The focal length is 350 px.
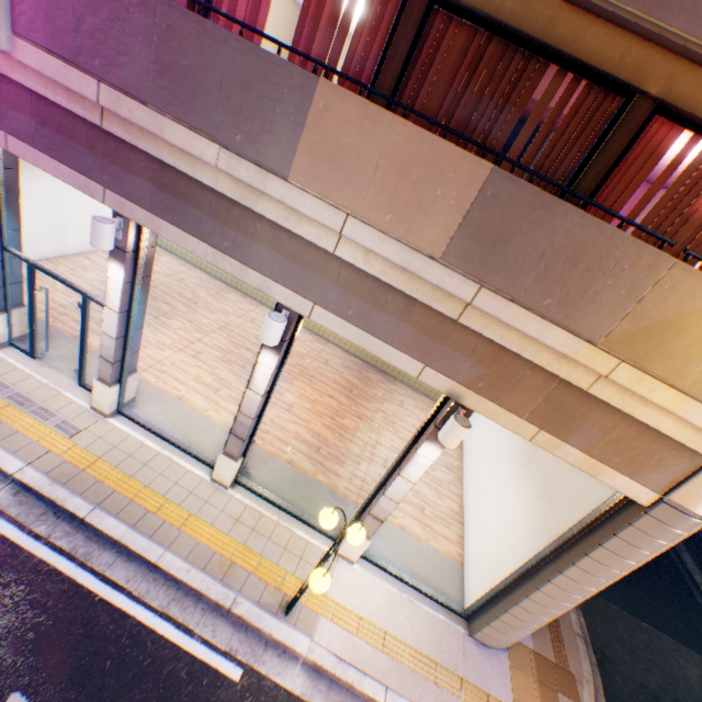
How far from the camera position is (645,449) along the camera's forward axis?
4.45m

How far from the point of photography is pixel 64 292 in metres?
9.66

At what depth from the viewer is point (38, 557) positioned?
5.20m

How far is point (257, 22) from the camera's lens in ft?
16.6

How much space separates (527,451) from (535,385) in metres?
4.24

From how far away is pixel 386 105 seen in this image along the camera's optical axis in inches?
192

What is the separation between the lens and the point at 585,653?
745cm

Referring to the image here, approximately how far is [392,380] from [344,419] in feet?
11.7

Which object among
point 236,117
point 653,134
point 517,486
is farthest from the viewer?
point 517,486

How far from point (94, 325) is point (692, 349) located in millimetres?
11647

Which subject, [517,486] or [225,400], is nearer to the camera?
[517,486]

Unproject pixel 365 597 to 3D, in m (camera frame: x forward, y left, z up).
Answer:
(6.48, -0.27, -4.55)

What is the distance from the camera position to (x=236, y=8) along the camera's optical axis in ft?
16.6

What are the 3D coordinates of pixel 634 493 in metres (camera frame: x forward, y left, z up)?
(4.71, -3.81, -1.91)

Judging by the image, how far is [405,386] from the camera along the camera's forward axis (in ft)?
43.7

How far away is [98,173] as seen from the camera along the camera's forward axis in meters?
5.05

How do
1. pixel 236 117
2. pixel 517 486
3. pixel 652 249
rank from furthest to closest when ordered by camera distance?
pixel 517 486, pixel 236 117, pixel 652 249

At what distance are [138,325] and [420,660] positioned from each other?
308 inches

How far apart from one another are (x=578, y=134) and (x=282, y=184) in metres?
3.87

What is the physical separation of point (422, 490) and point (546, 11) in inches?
364

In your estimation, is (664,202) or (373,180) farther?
(664,202)

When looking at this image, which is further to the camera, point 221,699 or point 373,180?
point 221,699

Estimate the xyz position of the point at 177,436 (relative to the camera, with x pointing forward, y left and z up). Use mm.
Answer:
(7543, 3736, -1827)
